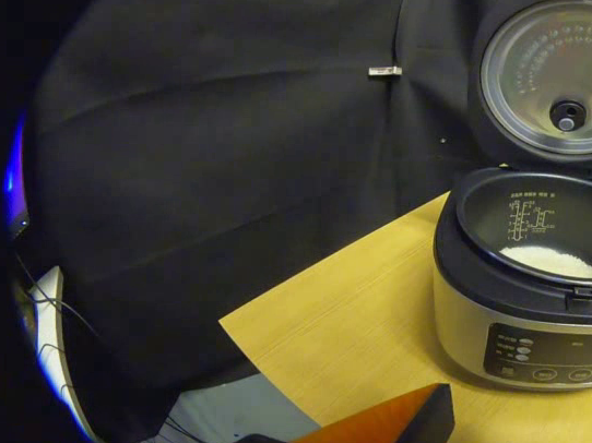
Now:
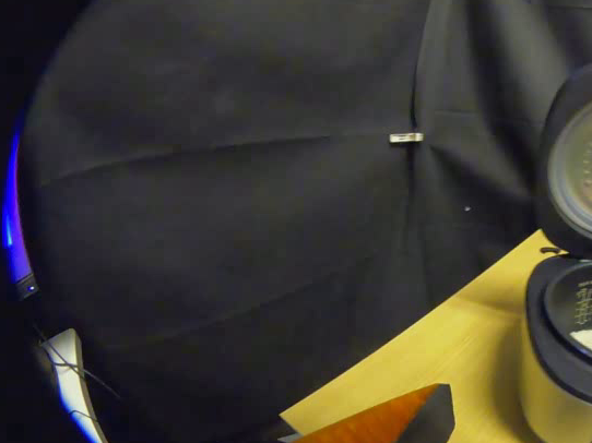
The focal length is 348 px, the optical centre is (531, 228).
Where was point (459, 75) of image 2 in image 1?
[441, 15]
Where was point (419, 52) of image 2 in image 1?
out of view
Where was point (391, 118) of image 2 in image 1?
[372, 53]
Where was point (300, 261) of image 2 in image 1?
[274, 189]
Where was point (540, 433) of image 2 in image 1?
[446, 347]
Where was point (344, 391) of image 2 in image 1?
[276, 301]
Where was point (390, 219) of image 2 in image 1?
[365, 152]
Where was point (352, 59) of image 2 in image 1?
[336, 0]
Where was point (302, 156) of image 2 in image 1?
[281, 89]
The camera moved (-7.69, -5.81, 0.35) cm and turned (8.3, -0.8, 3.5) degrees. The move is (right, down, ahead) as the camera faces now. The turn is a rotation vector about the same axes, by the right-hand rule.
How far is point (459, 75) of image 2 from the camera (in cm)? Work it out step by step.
In image 1: (441, 15)
Lens distortion: too large to triangulate
Depth ≈ 86.4 cm
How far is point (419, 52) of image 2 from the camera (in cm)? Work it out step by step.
In image 1: out of view, so can't triangulate
Depth ≈ 83.6 cm
